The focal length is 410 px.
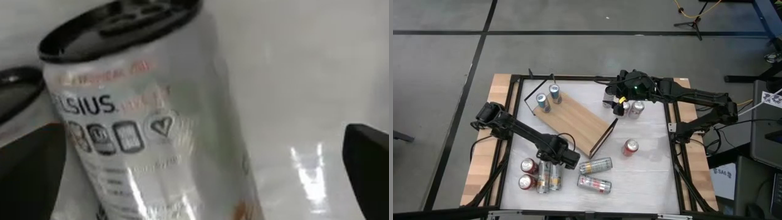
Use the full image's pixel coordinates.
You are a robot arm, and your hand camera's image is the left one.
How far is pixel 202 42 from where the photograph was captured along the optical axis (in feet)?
0.384

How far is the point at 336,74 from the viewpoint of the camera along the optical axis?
174mm

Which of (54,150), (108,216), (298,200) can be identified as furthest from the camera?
(298,200)

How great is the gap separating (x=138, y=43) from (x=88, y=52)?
0.048 ft

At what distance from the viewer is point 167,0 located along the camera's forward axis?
5.42 inches

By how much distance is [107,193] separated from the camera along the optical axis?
129 millimetres

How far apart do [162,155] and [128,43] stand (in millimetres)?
34

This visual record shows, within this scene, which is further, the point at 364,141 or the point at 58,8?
the point at 58,8

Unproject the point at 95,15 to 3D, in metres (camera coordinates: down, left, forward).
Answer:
(-0.033, 0.035, 0.140)

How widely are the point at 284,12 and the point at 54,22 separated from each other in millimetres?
90

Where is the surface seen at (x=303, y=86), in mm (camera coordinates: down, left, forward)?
(-11, -46, 176)

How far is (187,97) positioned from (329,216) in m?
0.135

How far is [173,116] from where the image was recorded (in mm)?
114

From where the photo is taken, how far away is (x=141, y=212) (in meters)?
0.130

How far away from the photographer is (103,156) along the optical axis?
0.119 meters

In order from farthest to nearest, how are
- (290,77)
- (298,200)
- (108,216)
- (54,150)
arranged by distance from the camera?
(298,200), (290,77), (108,216), (54,150)

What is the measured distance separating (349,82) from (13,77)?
138 mm

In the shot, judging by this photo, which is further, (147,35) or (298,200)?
(298,200)

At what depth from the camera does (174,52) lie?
109mm

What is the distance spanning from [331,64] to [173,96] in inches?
3.47

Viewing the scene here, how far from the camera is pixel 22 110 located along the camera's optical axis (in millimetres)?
126

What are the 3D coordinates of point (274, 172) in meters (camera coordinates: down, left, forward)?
(0.029, -0.037, 0.198)

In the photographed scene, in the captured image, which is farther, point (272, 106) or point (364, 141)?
point (272, 106)
